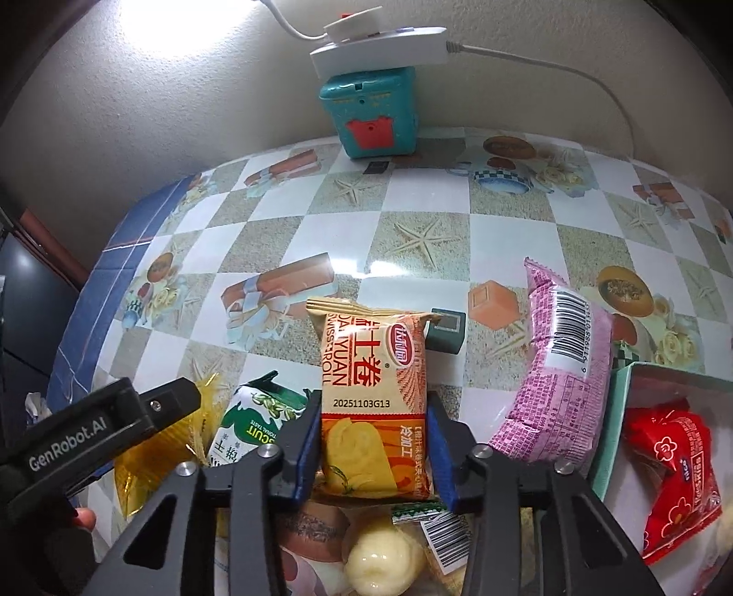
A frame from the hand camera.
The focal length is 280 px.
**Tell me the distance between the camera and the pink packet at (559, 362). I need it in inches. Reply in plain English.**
Seen from the camera, the pink packet at (559, 362) lies at a depth of 3.6 inches.

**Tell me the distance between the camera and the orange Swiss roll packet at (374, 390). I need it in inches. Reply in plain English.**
Seen from the camera, the orange Swiss roll packet at (374, 390) lies at a depth of 4.1 inches.

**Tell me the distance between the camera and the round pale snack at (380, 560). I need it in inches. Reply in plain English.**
Seen from the camera, the round pale snack at (380, 560) lies at a depth of 3.0 inches.

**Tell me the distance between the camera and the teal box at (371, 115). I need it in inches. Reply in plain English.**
Seen from the camera, the teal box at (371, 115) lies at a depth of 7.5 inches.

